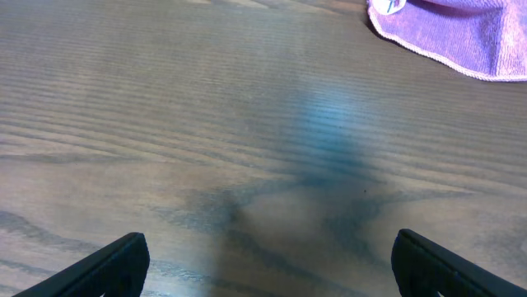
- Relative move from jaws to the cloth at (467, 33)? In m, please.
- 0.191 meters right, 0.060 meters up, 0.203 meters forward
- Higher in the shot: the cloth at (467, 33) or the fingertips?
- the cloth at (467, 33)
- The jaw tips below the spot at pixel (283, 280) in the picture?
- no
